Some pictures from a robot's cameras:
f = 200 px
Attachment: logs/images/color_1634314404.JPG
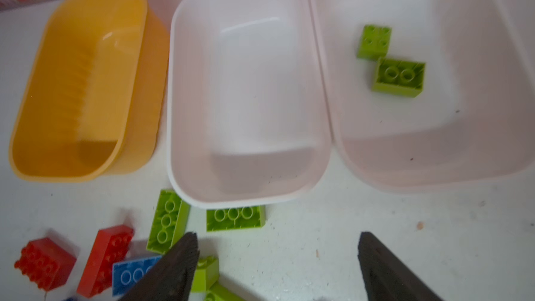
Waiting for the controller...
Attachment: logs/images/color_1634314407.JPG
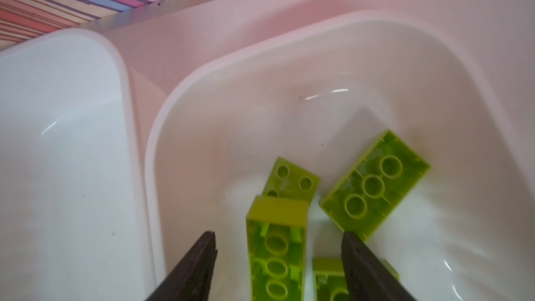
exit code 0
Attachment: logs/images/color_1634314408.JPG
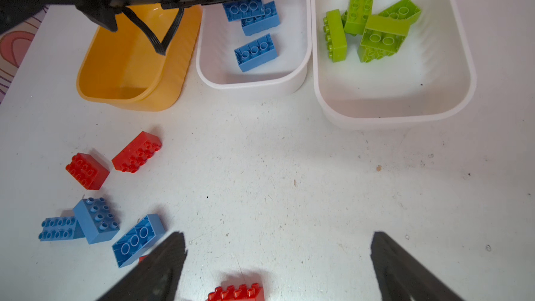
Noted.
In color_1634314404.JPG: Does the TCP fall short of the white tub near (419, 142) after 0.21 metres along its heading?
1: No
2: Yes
1

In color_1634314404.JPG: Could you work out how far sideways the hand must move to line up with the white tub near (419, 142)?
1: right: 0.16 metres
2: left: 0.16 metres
1

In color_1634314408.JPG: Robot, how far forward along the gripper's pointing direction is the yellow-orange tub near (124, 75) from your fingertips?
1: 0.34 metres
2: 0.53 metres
1

